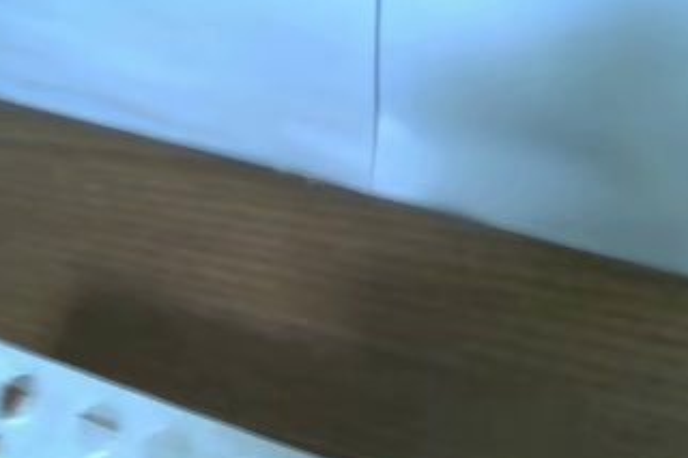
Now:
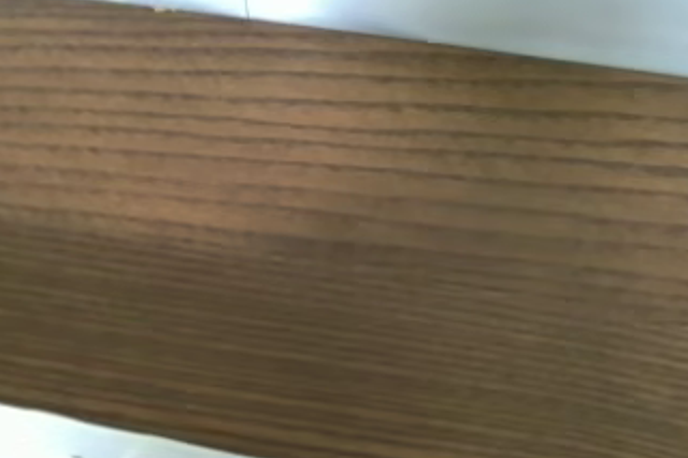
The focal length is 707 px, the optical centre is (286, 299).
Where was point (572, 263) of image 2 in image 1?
[575, 393]
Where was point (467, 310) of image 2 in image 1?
[498, 416]
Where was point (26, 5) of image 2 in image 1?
[222, 169]
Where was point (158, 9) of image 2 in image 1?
[309, 182]
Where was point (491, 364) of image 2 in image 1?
[510, 455]
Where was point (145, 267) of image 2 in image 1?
[284, 357]
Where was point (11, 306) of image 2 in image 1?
[193, 371]
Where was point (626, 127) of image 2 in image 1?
[625, 304]
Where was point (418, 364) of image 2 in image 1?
[460, 448]
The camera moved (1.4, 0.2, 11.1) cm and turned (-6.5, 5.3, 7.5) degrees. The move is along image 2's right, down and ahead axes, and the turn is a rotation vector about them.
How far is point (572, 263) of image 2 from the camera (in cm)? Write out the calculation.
In image 1: (575, 393)
Lens distortion: small
With the camera's turn undone = (575, 393) rotated by (6.5, -5.3, -7.5) degrees = (504, 278)
Shift in x = 504 - 572 = -68 px
Pixels from centre = 504 - 286 = 218 px
Depth = (focal length × move right - pixels from centre × move ahead) / shift = (707 × 1.4 - 218 × 11.1) / (-68) = (989.8 - 2419.8) / (-68) = -1430 / (-68) = 21.0 cm
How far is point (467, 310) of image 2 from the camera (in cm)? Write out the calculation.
In image 1: (498, 416)
Lens distortion: small
With the camera's turn undone = (498, 416) rotated by (6.5, -5.3, -7.5) degrees = (435, 310)
Shift in x = 435 - 467 = -32 px
Pixels from centre = 435 - 286 = 149 px
Depth = (focal length × move right - pixels from centre × move ahead) / shift = (707 × 1.4 - 149 × 11.1) / (-32) = (989.8 - 1653.9) / (-32) = -664.1 / (-32) = 20.8 cm
